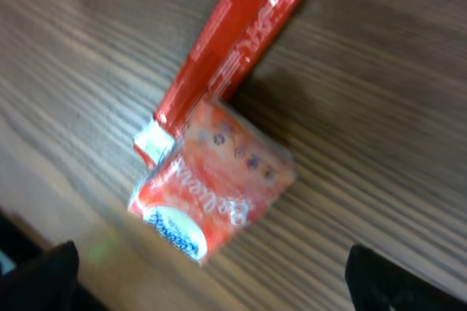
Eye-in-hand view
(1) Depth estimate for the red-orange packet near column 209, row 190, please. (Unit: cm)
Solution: 12.2 cm
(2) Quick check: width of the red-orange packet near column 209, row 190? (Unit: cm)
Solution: 4.8 cm
